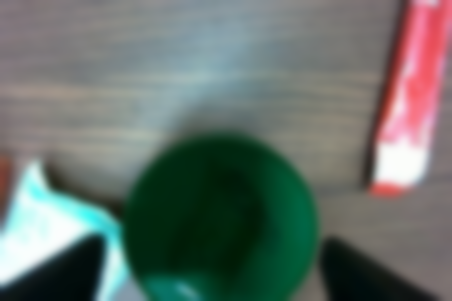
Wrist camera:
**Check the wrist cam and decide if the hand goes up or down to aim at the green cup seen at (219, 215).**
Up

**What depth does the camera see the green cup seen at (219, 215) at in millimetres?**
85 mm

